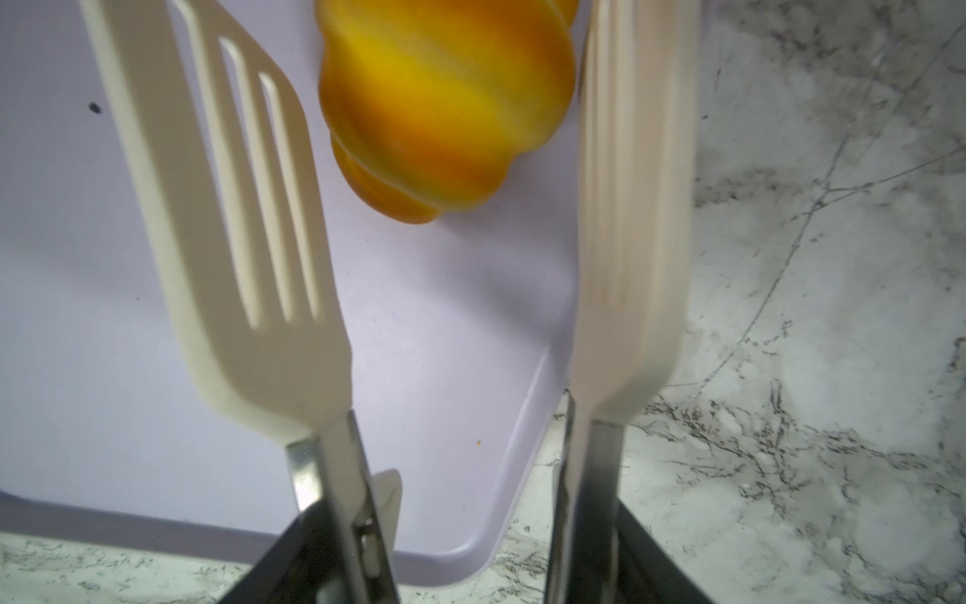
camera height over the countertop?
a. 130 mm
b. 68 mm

a. 130 mm

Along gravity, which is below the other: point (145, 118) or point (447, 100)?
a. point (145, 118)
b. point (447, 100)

b. point (447, 100)

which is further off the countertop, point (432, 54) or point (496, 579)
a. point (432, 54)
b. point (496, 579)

a. point (432, 54)

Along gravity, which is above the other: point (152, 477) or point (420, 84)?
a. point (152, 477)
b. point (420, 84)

b. point (420, 84)

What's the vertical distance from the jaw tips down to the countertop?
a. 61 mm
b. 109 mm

a. 61 mm

